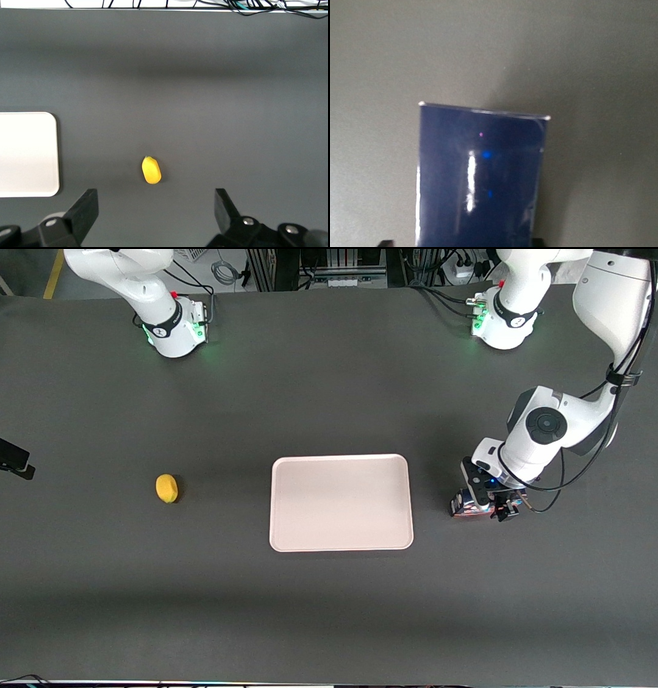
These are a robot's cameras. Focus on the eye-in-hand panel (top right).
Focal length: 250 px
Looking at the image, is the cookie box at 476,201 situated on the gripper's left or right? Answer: Right!
